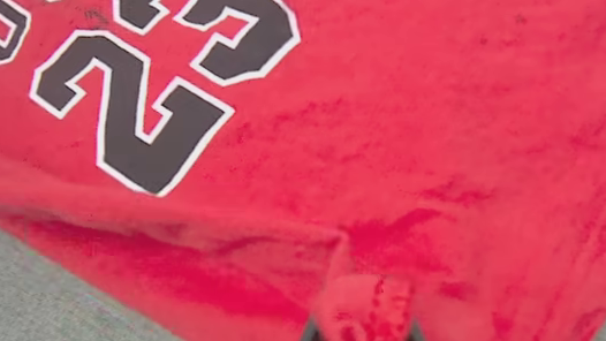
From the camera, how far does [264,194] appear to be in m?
0.20

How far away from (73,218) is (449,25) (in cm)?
15.7

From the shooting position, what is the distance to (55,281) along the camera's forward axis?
0.656 feet

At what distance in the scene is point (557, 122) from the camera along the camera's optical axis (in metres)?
0.20

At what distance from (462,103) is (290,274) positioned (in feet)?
0.29

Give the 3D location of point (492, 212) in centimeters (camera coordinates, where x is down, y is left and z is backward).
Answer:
(1.3, -6.3, -18.3)

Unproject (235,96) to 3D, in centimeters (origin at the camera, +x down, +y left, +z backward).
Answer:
(-2.7, 2.5, -22.0)

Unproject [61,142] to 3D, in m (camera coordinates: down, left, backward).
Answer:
(-0.010, 0.090, -0.223)

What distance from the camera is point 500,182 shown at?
0.19m

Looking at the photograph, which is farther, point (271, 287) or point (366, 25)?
point (366, 25)

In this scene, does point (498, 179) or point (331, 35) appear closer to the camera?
point (498, 179)

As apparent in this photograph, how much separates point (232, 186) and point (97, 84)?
2.92 inches

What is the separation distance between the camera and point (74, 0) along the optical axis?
25.9 cm

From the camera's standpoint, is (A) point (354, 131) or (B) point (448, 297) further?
(A) point (354, 131)

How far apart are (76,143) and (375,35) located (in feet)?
0.39

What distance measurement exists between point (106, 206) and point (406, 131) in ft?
0.35

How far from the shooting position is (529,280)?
16.9cm

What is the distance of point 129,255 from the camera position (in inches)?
7.75

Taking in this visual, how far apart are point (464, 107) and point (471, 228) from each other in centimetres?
4.9

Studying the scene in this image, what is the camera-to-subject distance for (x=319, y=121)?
0.21 m

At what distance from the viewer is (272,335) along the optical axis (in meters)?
0.17
